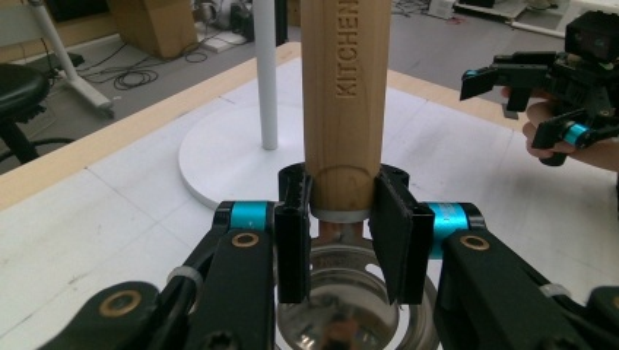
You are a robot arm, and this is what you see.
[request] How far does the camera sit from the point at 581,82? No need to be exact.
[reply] 274 millimetres
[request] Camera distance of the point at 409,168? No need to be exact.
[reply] 374 millimetres
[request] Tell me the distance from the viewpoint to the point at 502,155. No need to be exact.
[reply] 402 millimetres
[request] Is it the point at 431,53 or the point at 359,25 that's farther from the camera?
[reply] The point at 431,53
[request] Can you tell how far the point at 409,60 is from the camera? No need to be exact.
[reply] 2098 millimetres
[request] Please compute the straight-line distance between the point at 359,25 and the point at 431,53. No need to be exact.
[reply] 2428 millimetres
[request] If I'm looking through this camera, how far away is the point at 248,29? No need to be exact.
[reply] 2141 millimetres
